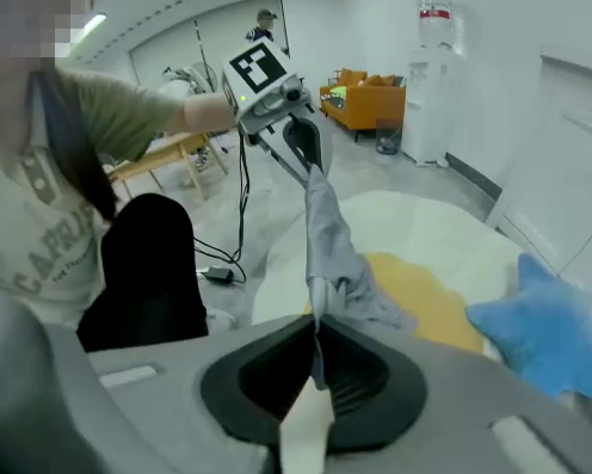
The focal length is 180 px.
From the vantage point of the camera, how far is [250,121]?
0.201 m

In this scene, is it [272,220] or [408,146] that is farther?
[408,146]

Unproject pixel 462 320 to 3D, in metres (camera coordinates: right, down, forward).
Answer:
(0.318, 0.170, 0.248)

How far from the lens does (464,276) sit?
0.333 metres

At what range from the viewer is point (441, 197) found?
83.4 centimetres

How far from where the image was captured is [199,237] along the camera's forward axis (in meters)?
0.969

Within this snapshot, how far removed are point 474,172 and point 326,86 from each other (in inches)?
98.04

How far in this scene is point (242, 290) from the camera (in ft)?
2.236

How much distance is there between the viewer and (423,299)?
1.022 ft

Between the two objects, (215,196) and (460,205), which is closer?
(460,205)

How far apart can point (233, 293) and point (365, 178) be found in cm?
101.2

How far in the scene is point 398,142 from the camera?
129.1cm

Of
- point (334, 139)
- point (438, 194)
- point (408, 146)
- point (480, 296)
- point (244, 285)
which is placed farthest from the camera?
point (334, 139)

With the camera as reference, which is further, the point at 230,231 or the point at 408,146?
the point at 408,146

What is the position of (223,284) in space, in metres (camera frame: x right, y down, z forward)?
(-0.297, 0.195, 0.715)

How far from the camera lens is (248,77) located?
161mm

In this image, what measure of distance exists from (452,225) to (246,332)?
61.9 cm

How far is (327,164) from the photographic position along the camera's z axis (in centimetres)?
22.8

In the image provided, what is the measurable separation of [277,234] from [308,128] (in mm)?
663

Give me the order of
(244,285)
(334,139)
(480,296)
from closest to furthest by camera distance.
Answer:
(480,296) → (244,285) → (334,139)

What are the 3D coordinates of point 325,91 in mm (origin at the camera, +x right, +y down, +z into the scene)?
(395, -2239, 2263)

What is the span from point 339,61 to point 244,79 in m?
3.455

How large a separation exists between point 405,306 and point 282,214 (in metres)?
0.768
